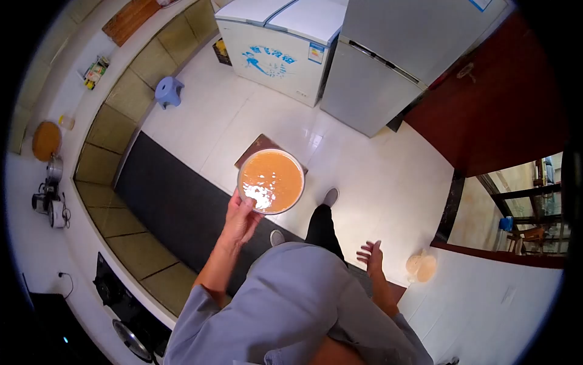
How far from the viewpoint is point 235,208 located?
0.398 metres

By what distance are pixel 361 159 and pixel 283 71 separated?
0.992 meters

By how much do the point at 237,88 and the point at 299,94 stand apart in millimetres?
679

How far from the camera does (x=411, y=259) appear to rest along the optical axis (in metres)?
1.393

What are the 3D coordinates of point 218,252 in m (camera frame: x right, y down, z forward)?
(-0.162, 0.157, 0.378)

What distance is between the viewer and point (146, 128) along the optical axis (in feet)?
5.330

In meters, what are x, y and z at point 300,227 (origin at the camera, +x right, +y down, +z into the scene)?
(0.078, 0.356, 1.441)

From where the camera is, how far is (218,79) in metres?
1.672

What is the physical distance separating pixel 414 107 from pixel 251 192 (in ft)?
5.515

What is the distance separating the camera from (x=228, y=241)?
0.380m

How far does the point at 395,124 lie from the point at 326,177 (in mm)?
886

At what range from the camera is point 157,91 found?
1.432 meters

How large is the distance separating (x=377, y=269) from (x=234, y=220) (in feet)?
1.665

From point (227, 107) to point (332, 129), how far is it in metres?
1.039

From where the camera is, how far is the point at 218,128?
5.505 feet

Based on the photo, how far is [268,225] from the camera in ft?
4.949

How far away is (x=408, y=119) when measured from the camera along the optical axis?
152.8 cm

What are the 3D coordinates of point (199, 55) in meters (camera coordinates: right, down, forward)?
(-1.066, -1.485, 1.625)
